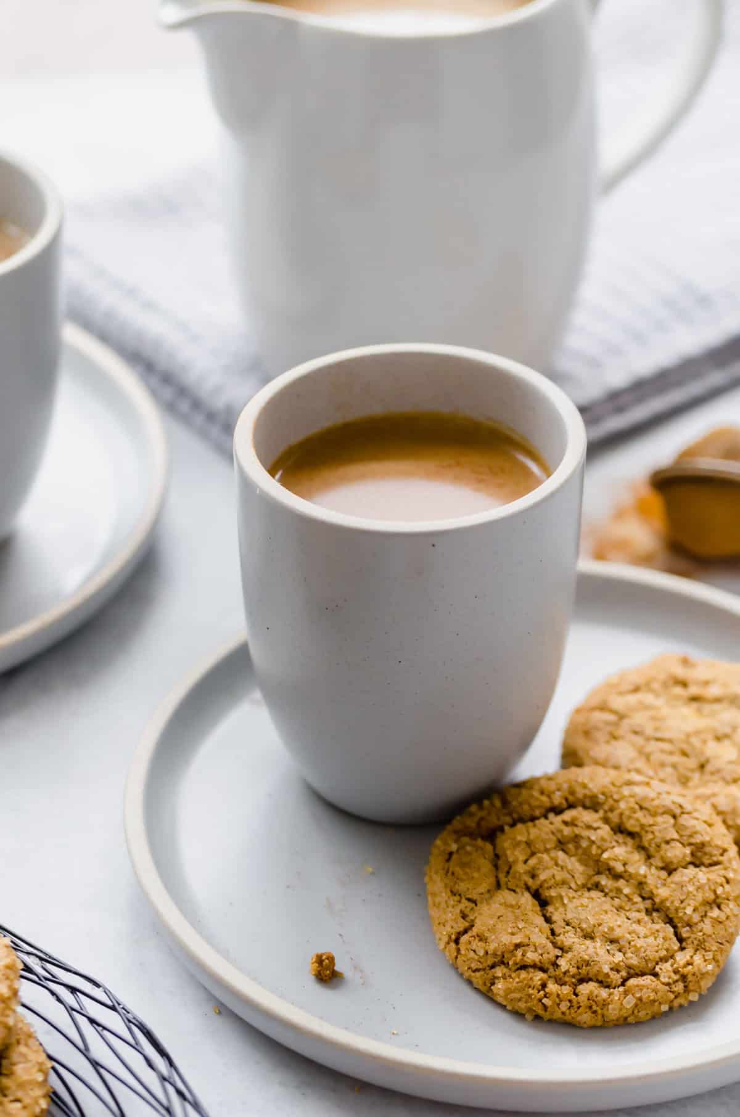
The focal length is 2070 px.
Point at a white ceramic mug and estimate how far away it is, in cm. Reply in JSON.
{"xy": [408, 597], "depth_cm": 44.9}
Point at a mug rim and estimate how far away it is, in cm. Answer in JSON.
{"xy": [408, 527], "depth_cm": 44.1}
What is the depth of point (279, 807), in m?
0.507
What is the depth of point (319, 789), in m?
0.504
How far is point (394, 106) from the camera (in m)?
0.565
